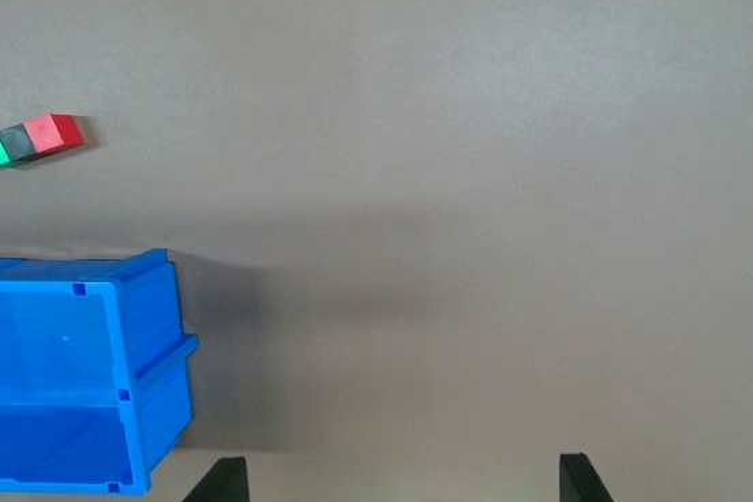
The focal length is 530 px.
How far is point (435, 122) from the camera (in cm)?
60.6
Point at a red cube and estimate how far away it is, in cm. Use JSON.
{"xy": [52, 133], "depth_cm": 59.5}
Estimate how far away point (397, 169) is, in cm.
62.2
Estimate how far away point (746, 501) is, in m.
0.71
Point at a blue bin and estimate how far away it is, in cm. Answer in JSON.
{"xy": [96, 347], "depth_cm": 69.6}
